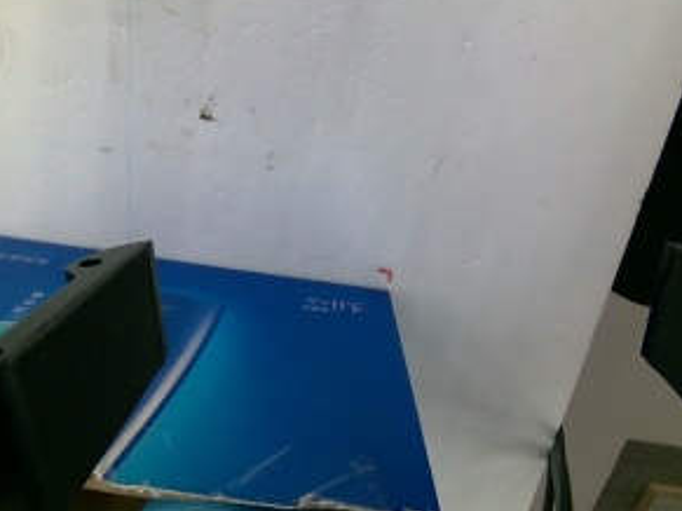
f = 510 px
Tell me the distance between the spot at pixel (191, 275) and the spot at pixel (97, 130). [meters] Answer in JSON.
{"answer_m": 0.092}
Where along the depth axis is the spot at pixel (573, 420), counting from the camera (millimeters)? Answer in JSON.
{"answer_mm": 1191}
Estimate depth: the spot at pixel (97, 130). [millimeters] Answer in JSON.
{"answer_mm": 274}
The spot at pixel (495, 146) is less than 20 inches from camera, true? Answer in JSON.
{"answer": true}
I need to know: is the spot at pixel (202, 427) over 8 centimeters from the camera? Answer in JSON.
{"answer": true}
